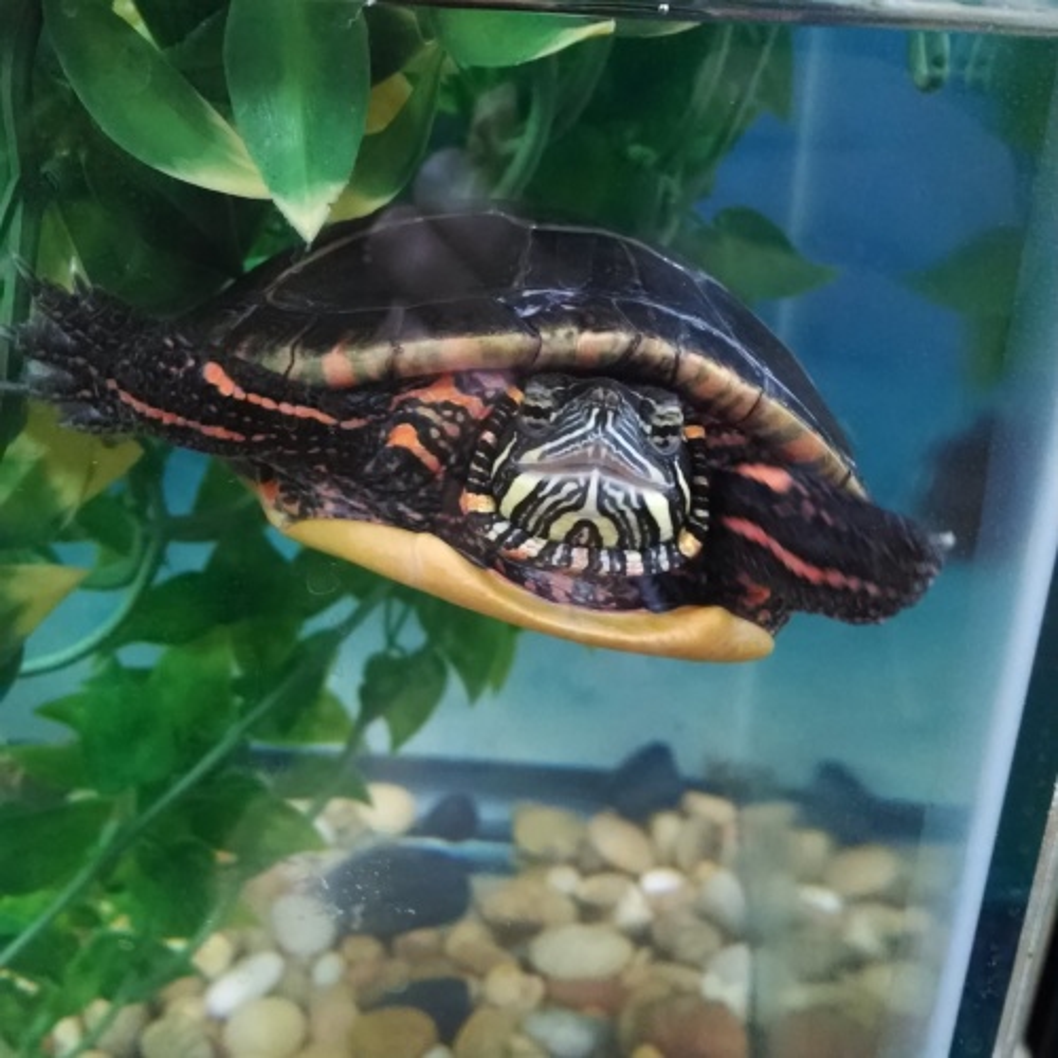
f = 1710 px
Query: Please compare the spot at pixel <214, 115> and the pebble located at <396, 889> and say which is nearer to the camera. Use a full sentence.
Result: Looking at the spot at pixel <214, 115> and the pebble located at <396, 889>, what sits nearer the lens is the spot at pixel <214, 115>.
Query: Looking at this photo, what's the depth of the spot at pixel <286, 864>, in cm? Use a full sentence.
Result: In this image, the depth of the spot at pixel <286, 864> is roughly 46.1 cm.
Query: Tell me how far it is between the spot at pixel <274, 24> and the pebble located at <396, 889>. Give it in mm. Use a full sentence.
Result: As the crow flies, the spot at pixel <274, 24> to the pebble located at <396, 889> is 237 mm.
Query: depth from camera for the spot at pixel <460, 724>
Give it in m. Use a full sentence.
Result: The z-distance from the camera to the spot at pixel <460, 724> is 0.497 m.
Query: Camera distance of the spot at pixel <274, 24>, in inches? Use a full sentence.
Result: Relative to the camera, the spot at pixel <274, 24> sits at a depth of 14.2 in.
